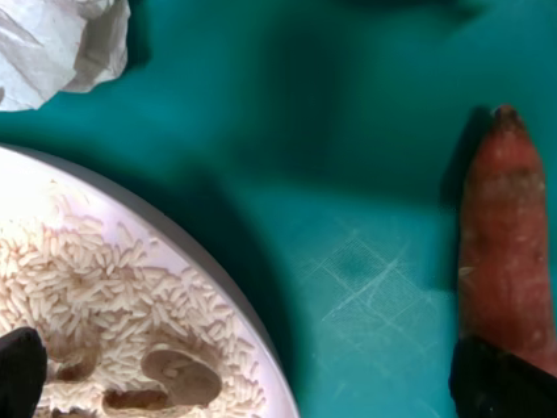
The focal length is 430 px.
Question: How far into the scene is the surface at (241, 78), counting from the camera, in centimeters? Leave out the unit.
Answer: 10.0

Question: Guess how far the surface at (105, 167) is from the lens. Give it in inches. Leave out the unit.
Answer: 4.5

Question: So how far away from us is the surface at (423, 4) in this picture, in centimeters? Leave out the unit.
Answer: 8.9

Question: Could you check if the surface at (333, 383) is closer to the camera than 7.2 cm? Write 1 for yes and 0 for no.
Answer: 0

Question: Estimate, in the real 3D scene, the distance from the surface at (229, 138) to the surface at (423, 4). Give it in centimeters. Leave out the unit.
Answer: 5.2

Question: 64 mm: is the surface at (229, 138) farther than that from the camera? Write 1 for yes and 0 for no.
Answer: 1

